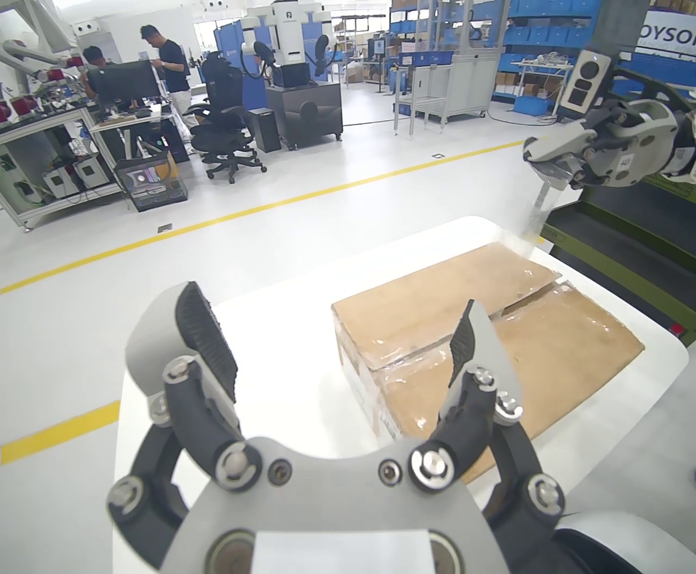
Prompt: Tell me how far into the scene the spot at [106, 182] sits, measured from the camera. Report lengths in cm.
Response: approximately 254.6 cm

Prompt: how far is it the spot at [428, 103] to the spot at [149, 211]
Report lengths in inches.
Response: approximately 161.8 in

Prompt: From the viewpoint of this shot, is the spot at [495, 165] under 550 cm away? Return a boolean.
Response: true

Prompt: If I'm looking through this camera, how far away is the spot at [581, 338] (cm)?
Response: approximately 29.1 cm

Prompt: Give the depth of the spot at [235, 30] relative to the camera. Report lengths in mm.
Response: approximately 3424 mm

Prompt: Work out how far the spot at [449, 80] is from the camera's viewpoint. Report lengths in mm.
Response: approximately 3525 mm

